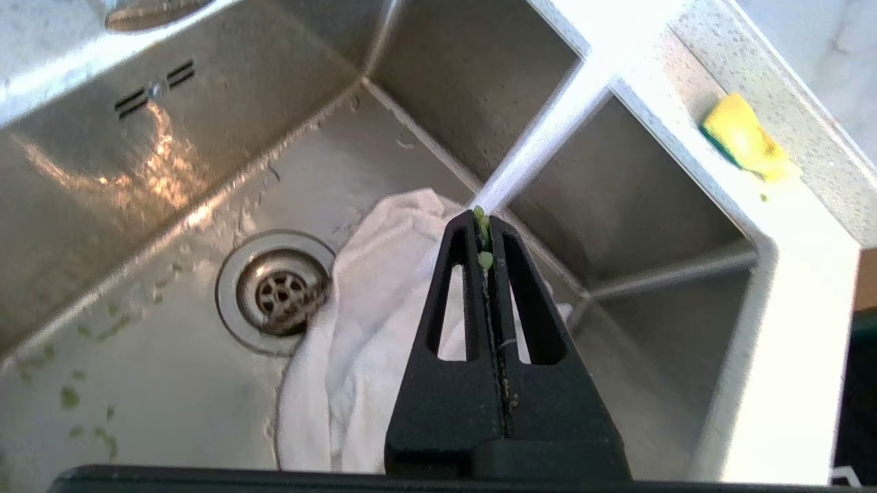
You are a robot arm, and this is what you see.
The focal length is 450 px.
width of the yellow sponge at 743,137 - 4.2 cm.
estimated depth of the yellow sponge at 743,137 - 39.4 cm.
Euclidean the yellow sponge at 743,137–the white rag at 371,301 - 38.0 cm.
